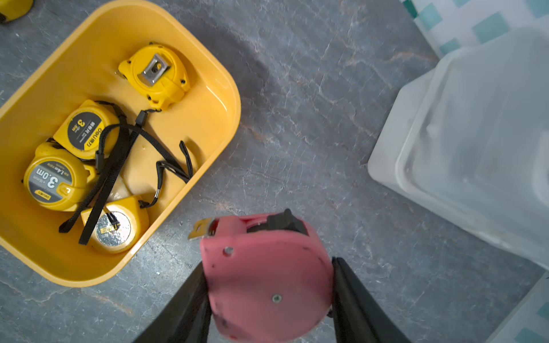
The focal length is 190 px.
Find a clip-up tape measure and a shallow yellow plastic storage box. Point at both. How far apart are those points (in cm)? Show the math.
Clip-up tape measure: pixel (77, 135), depth ≈ 21.1 cm
Shallow yellow plastic storage box: pixel (75, 76), depth ≈ 19.6 cm
Offset in the image plane ≈ 5.5 cm
Depth offset = 21.1 − 19.6 = 1.5 cm
Total distance = √(offset in the image plane² + depth offset²) = √(5.5² + 1.5²) = 5.7 cm
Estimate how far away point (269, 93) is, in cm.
26.4
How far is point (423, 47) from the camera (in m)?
0.291
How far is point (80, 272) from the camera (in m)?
0.187
